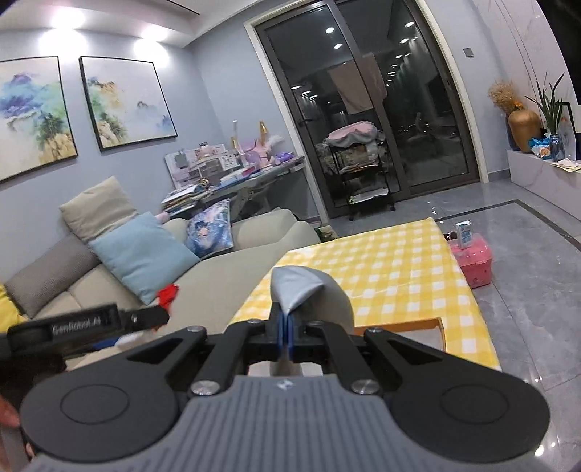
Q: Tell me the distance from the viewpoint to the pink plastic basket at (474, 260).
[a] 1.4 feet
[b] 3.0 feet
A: b
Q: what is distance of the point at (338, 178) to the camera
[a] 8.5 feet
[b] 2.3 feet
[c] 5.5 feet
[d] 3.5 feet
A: a
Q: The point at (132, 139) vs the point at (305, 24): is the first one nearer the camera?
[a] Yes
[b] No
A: a
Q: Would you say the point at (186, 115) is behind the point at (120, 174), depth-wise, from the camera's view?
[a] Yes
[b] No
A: a
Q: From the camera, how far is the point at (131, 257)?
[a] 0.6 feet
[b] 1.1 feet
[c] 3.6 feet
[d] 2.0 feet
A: c
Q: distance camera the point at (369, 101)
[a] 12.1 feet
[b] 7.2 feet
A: b
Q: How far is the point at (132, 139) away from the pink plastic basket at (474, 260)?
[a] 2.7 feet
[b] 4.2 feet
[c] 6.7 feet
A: c
